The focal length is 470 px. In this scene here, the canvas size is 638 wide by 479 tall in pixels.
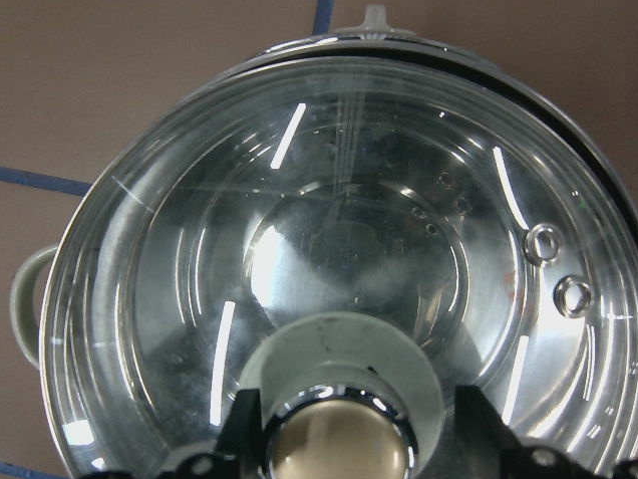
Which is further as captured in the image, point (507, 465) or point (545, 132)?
point (545, 132)

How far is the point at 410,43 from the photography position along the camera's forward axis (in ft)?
0.54

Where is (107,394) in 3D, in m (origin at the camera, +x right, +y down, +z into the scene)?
(-0.090, 0.066, 0.199)

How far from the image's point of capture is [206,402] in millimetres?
219

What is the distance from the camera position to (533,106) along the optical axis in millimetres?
165

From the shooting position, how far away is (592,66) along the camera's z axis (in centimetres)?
28.5

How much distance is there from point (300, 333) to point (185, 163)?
3.37 inches

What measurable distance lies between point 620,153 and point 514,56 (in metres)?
0.09

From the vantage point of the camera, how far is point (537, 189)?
0.19 m

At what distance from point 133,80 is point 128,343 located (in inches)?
7.40

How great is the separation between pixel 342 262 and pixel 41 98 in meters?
0.24

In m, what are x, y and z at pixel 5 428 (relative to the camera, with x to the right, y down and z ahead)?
(-0.249, 0.150, 0.369)

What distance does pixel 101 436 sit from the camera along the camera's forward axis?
0.645 feet

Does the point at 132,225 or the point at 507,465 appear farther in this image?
the point at 132,225

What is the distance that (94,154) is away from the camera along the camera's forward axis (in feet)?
1.05

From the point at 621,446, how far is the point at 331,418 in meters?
0.14

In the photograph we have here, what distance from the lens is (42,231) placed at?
1.097ft

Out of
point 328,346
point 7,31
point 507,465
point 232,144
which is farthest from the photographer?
point 7,31

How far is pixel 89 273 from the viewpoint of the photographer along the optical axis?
7.40 inches

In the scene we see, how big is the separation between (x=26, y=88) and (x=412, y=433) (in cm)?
33.0

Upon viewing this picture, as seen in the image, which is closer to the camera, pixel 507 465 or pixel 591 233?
pixel 507 465

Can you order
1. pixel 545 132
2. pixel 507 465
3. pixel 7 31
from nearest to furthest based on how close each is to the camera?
pixel 507 465, pixel 545 132, pixel 7 31

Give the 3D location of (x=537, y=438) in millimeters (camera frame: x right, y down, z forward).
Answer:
(98, 89, 208)
